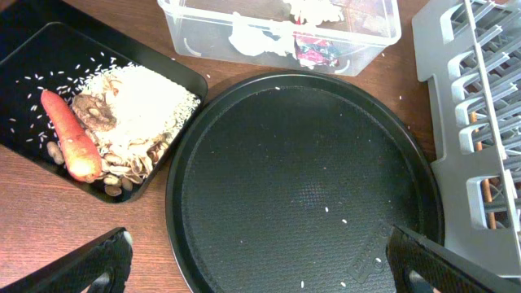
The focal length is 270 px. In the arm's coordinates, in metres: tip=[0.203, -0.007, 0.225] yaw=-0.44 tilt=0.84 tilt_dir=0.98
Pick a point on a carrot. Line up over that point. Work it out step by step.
Carrot: pixel (72, 136)
Spot straight below the gripper: (225, 246)
Gap right in the picture ≈ -0.177 m
Gap up in the picture ≈ 0.111 m
Picture right, in the arm's axes = (cos(yaw), sin(yaw)) = (cos(-0.44), sin(-0.44)) = (0.905, -0.426)
Picture up, in the arm's axes = (-sin(yaw), cos(yaw)) = (0.426, 0.905)
Move = gap right × picture right + gap up × picture up = -0.177 × (0.905, -0.426) + 0.111 × (0.426, 0.905) = (-0.113, 0.176) m
New position = tip + move = (0.203, -0.007) + (-0.113, 0.176) = (0.090, 0.169) m
Distance to move = √((-0.113)² + 0.176²) = 0.209 m
Lined up before moving (within 0.02 m)? 0.209 ≥ 0.02, so no
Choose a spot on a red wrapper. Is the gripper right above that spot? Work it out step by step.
Red wrapper: pixel (317, 50)
Spot straight below the gripper: (225, 246)
Gap right in the picture ≈ 0.108 m
Gap up in the picture ≈ 0.255 m
Picture right, in the arm's axes = (cos(yaw), sin(yaw)) = (cos(-0.44), sin(-0.44)) = (0.905, -0.426)
Picture up, in the arm's axes = (-sin(yaw), cos(yaw)) = (0.426, 0.905)
Move = gap right × picture right + gap up × picture up = 0.108 × (0.905, -0.426) + 0.255 × (0.426, 0.905) = (0.206, 0.185) m
New position = tip + move = (0.203, -0.007) + (0.206, 0.185) = (0.409, 0.178) m
Distance to move = √(0.206² + 0.185²) = 0.277 m
Lined up (within 0.02 m)? 0.277 ≥ 0.02, so no
